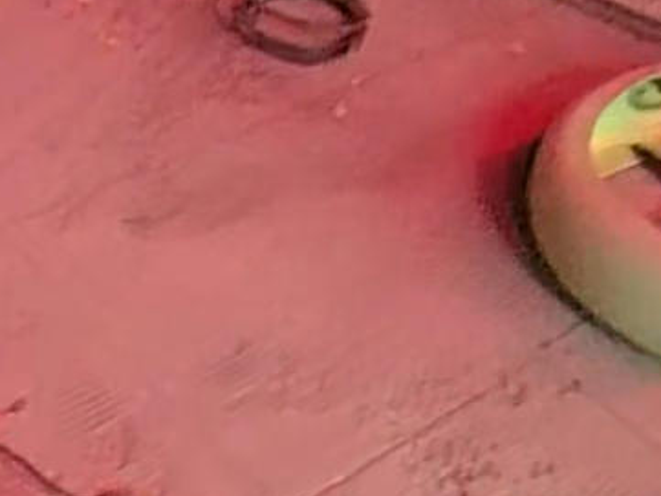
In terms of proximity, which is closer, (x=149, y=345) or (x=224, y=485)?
(x=224, y=485)

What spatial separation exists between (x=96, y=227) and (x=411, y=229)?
296 millimetres

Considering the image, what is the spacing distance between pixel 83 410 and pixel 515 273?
418mm

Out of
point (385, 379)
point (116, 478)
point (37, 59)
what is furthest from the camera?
point (37, 59)

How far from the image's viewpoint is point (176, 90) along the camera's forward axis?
1225 millimetres

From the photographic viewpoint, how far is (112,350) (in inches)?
38.43

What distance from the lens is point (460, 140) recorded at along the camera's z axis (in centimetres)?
122.4

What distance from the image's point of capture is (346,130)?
3.970 ft

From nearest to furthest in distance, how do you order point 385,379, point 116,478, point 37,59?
1. point 116,478
2. point 385,379
3. point 37,59

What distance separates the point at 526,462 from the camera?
3.028 ft

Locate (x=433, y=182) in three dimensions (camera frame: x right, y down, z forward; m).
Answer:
(0.099, -0.064, 1.170)

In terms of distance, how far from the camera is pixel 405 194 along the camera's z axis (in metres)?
1.154

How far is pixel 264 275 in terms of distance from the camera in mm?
1037

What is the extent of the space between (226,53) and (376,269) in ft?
1.120

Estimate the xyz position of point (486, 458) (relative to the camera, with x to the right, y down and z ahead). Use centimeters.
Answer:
(12.1, 16.5, 92.2)

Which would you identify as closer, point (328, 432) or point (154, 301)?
point (328, 432)

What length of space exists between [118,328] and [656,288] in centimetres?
44.8

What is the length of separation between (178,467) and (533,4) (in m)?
0.872

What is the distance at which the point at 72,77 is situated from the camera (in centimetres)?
125.5

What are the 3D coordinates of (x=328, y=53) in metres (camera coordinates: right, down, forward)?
(-0.004, -0.213, 1.303)

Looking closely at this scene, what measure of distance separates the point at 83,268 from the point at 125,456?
225mm

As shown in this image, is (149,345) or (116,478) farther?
(149,345)

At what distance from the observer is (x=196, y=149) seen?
1.174 metres
